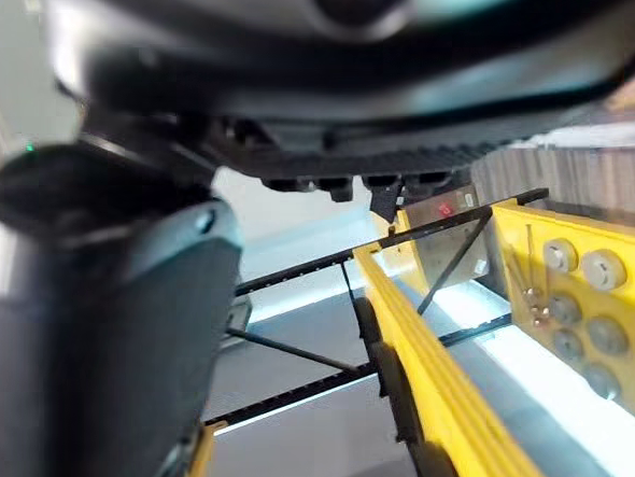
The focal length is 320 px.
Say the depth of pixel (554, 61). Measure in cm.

4.6 cm

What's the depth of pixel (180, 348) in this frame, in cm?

6.6 cm

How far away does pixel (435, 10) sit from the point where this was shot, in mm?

41 mm

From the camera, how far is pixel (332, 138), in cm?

6.1 cm

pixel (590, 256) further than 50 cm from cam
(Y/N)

Y

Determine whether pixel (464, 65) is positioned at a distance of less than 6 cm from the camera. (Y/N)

Y

